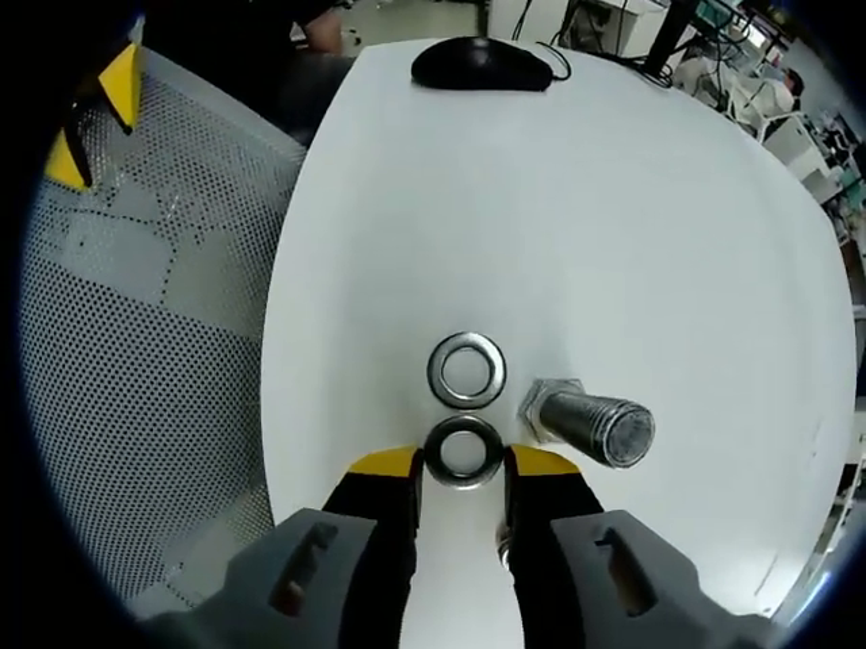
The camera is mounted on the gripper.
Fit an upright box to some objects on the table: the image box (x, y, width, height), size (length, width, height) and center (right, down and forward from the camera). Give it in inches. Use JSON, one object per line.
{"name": "silver metal bolt", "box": [520, 380, 135, 88], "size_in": [1.0, 1.0, 2.7], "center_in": [2.0, 1.3, 3.6]}

